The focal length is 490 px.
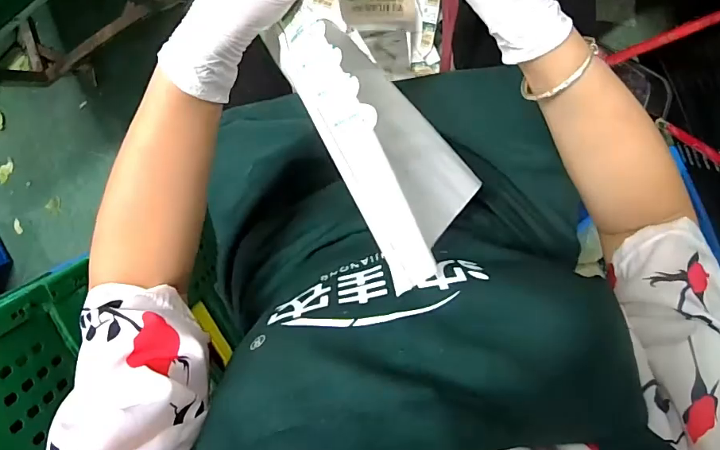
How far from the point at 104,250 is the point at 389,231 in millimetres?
213

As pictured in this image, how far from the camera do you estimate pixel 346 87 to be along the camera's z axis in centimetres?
26.6

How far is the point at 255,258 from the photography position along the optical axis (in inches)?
21.04

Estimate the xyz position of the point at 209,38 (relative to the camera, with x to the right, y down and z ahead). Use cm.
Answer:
(-8.8, -10.7, 26.0)

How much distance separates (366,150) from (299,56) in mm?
72

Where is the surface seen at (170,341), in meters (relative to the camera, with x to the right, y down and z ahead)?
(-0.118, 0.079, 0.292)

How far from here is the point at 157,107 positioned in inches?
11.24

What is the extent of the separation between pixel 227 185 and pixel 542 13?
41.8 cm

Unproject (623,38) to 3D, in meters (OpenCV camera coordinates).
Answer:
(0.630, -0.405, 0.971)

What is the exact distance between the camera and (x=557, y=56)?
10.73 inches

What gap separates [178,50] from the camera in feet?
0.88

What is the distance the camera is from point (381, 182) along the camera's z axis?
26.2 cm

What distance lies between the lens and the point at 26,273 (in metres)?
1.29

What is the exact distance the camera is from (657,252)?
0.996ft

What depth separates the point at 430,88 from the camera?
49.4 centimetres
